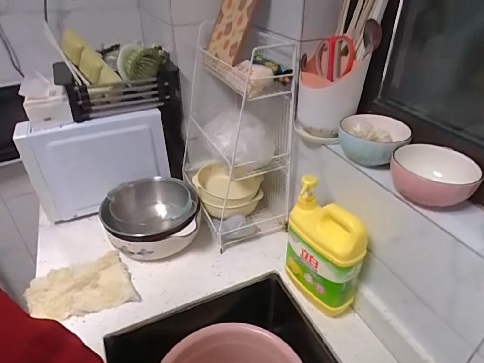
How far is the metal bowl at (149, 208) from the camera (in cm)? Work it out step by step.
Edges: (98, 215), (198, 201)
Actual size ~ 24.3 cm
Size in pixels = sqrt((198 - 98)**2 + (215 - 201)**2) = 101 px
Focal length ~ 340 px
Distance from the camera = focal length * actual size / size in pixels = 340 * 24.3 / 101 = 81.8 cm
